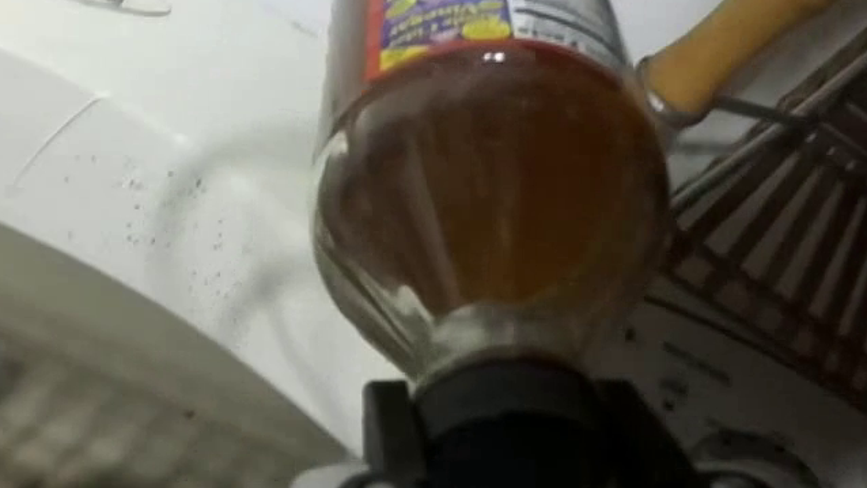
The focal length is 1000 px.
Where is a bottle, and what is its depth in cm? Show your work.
Location: (489, 214)
Edge pixels: (319, 178), (667, 204)
Span in pixels = sqrt((667 - 319)^2 + (204 - 178)^2) = 349 px
Real span: about 6.9 cm
Depth = focal length * real span / span in pixels = 1000 * 6.9 / 349 = 19.8 cm
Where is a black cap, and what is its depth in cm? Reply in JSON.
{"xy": [508, 411], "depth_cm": 15.1}
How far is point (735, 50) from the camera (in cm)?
25.8
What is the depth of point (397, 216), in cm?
19.2
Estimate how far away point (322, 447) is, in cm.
77.1
